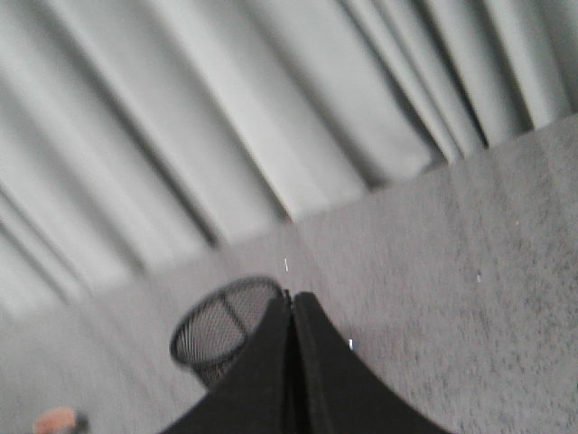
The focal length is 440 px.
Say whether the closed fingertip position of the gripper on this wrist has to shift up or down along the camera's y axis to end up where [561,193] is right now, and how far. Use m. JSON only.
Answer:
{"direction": "up", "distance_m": 0.046}

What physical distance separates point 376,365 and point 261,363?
0.293 meters

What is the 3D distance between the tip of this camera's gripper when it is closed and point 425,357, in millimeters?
247

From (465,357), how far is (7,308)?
94.9cm

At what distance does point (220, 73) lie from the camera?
1.996 feet

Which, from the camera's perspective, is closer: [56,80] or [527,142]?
[527,142]

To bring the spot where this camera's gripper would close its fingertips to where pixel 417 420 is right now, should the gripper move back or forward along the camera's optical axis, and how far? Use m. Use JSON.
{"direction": "back", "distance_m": 0.056}

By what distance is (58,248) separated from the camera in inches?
31.46

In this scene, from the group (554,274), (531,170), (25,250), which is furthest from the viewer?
(25,250)

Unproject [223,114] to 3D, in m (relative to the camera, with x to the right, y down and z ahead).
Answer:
(-0.103, -0.139, 0.661)

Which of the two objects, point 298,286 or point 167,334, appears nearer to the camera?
point 298,286

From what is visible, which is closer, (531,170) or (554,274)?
(554,274)

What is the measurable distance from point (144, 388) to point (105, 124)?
398 millimetres

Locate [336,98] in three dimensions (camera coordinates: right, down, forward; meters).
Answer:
(0.063, -0.157, 0.635)

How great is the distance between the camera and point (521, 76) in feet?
1.852

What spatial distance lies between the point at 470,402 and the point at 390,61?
43.5 cm

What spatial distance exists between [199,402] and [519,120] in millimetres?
642

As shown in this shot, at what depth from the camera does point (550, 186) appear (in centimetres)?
43.8

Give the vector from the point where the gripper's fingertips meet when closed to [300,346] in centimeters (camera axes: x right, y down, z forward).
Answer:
(0.1, -0.4, -2.9)

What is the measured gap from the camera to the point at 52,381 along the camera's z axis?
0.615 m

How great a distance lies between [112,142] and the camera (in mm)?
689

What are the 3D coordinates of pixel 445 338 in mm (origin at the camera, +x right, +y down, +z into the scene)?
(116, 99, 336)

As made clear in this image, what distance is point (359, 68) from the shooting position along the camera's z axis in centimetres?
60.4

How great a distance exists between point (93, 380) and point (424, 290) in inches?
16.86

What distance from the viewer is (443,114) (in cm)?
60.2

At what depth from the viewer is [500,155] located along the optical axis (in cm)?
54.4

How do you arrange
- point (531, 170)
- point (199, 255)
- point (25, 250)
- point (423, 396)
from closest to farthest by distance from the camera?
point (423, 396) < point (531, 170) < point (199, 255) < point (25, 250)
